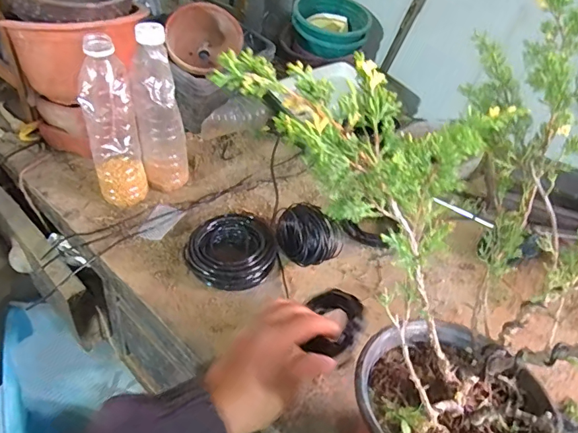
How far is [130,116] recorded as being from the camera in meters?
0.555

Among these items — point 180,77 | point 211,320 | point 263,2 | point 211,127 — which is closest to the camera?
point 211,320

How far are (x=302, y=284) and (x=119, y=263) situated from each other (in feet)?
0.701

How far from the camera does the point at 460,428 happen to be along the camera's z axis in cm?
30.5

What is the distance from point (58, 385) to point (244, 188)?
0.428m

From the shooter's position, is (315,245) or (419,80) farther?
(419,80)

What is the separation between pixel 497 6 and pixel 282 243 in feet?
1.831

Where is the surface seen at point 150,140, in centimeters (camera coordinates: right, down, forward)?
(-18.7, -10.2, 61.1)

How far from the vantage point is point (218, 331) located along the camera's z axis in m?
0.473

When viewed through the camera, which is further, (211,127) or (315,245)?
(211,127)

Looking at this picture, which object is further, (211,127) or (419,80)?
(419,80)

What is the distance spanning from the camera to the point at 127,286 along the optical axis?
1.649 feet

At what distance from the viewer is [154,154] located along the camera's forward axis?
623mm

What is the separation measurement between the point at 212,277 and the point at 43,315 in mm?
385

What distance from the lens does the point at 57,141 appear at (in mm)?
654

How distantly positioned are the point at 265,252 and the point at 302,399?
0.167 m

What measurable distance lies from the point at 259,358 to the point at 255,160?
15.80 inches

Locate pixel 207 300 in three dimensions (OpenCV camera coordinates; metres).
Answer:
(-0.091, 0.093, 0.499)

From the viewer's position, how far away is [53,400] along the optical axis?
69.8 cm

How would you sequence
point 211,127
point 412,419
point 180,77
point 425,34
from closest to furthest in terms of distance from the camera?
point 412,419
point 180,77
point 211,127
point 425,34

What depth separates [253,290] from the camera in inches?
20.14

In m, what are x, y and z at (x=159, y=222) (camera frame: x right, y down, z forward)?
(-0.165, 0.007, 0.575)

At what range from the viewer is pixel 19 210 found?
2.167 ft
